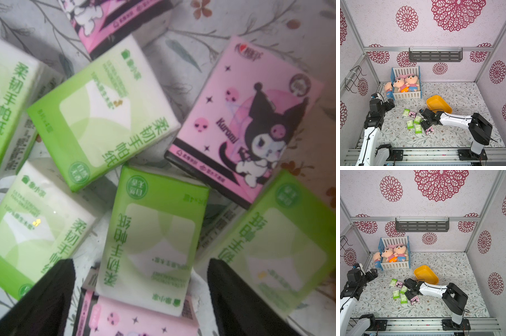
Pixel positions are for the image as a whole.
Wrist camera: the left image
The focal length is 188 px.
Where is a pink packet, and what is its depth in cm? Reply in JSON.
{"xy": [129, 323], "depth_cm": 11.1}
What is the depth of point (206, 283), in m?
0.13
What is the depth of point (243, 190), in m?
0.10
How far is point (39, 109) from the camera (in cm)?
10.6
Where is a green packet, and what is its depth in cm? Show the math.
Position in the image: (153, 232)
Endpoints: (137, 305), (167, 173)
Span in the image = √((167 - 137)² + (305 - 173)²) = 135 px
Actual span ≈ 7.4 cm
Distance from the camera = focal length · actual span / span in the image = 188 · 7.4 / 135 = 10.3 cm
